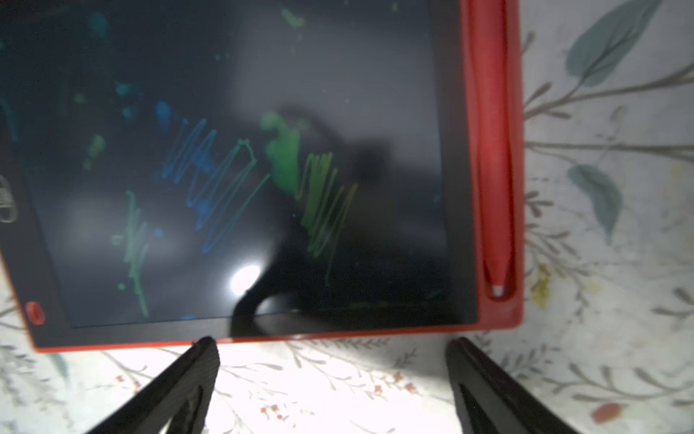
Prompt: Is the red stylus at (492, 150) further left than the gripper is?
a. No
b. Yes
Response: a.

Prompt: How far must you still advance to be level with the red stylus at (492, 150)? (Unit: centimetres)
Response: 1.8 centimetres

